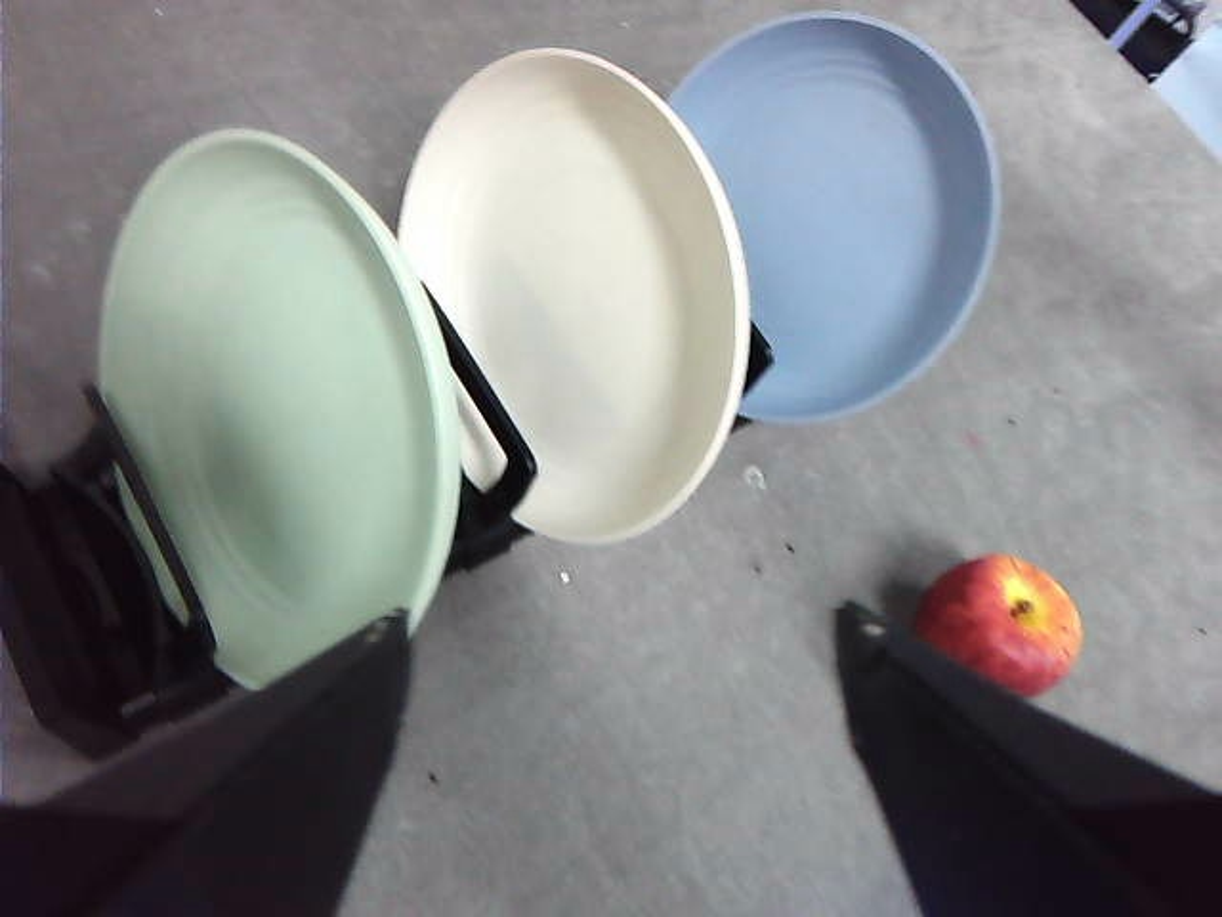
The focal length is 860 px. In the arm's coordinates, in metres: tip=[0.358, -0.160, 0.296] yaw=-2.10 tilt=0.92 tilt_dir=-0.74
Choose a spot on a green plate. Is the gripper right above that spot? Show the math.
Green plate: at (268, 404)
Where the gripper would land: (456, 873)
Offset right in the image ~ -0.095 m
Offset up in the image ~ 0.157 m
Image right, in the arm's axes = (cos(yaw), sin(yaw)) = (cos(-2.10), sin(-2.10)) = (-0.505, -0.863)
Image up, in the arm's axes = (-sin(yaw), cos(yaw)) = (0.863, -0.505)
Move = offset right * image right + offset up * image up = -0.095 * (-0.505, -0.863) + 0.157 * (0.863, -0.505) = (0.183, 0.003) m
Target = tip + move = (0.358, -0.160) + (0.183, 0.003) = (0.541, -0.157) m
Length of the move = sqrt(0.183**2 + 0.003**2) = 0.183 m
Lined up (within 0.02 m)? 0.183 >= 0.02, so no
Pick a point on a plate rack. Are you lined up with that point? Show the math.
Plate rack: at (88, 612)
Where the gripper would land: (456, 873)
Offset right in the image ~ -0.153 m
Offset up in the image ~ 0.088 m
Image right, in the arm's axes = (cos(yaw), sin(yaw)) = (cos(-2.10), sin(-2.10)) = (-0.505, -0.863)
Image up, in the arm's axes = (-sin(yaw), cos(yaw)) = (0.863, -0.505)
Move = offset right * image right + offset up * image up = -0.153 * (-0.505, -0.863) + 0.088 * (0.863, -0.505) = (0.153, 0.088) m
Target = tip + move = (0.358, -0.160) + (0.153, 0.088) = (0.511, -0.072) m
Length of the move = sqrt(0.153**2 + 0.088**2) = 0.177 m
Lined up (within 0.02 m)? 0.177 >= 0.02, so no
